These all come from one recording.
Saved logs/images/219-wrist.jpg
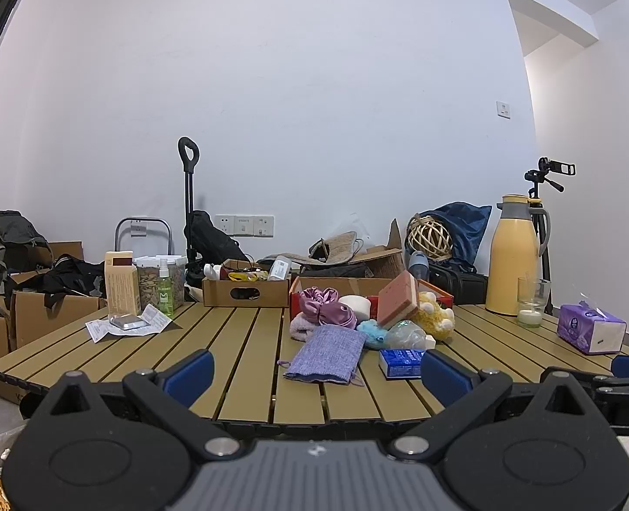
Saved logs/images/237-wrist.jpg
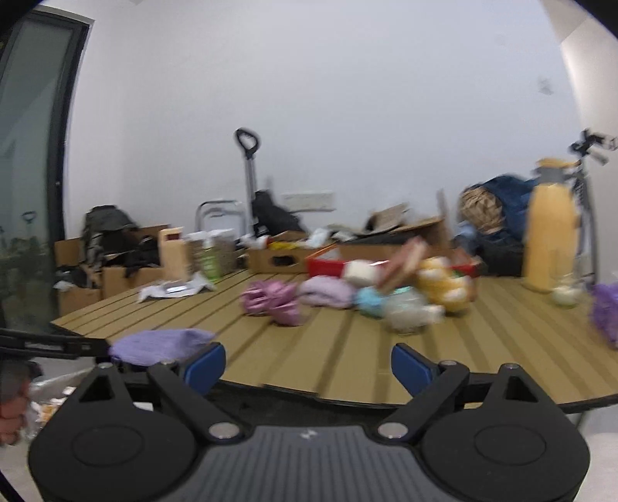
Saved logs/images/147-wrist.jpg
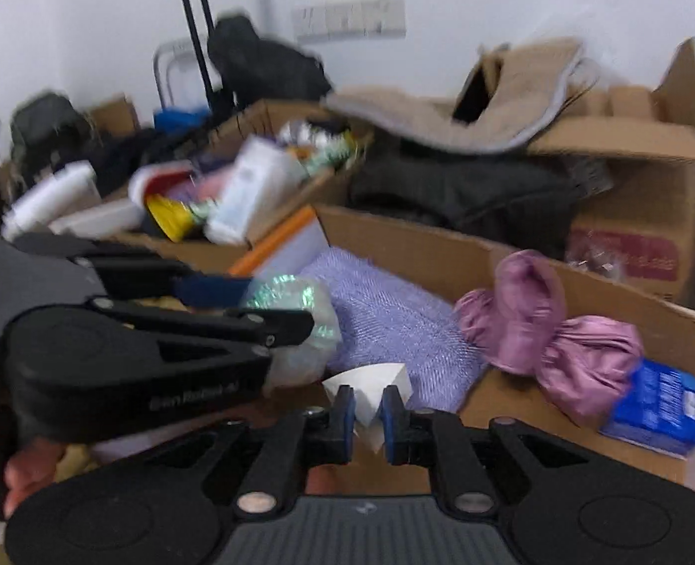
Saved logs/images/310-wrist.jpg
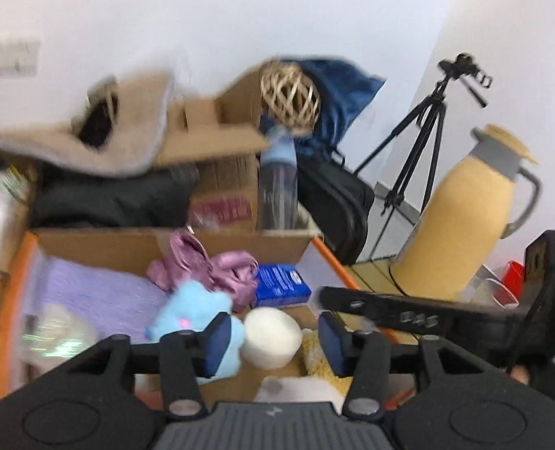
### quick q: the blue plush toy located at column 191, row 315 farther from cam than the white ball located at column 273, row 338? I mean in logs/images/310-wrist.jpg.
No

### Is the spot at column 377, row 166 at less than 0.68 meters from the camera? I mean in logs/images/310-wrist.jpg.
No

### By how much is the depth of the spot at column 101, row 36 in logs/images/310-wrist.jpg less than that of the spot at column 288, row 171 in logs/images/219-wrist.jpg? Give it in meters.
0.826

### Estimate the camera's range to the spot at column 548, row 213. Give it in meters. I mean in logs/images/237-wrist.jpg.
0.458

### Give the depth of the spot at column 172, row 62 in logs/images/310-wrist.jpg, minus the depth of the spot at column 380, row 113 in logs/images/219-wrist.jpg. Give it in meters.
-0.730

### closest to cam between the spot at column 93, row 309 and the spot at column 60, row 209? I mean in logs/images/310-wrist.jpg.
spot at column 93, row 309

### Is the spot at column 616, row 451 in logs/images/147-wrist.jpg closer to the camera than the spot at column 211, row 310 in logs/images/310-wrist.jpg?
Yes

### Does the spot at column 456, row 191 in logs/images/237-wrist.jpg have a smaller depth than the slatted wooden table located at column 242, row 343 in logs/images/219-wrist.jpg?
No

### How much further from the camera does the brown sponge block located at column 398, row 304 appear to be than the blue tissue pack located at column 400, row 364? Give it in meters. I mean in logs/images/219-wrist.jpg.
0.092

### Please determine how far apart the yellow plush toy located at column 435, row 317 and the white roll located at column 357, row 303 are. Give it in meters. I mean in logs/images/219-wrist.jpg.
0.138

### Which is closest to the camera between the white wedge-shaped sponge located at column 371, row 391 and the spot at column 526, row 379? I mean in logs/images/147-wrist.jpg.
white wedge-shaped sponge located at column 371, row 391

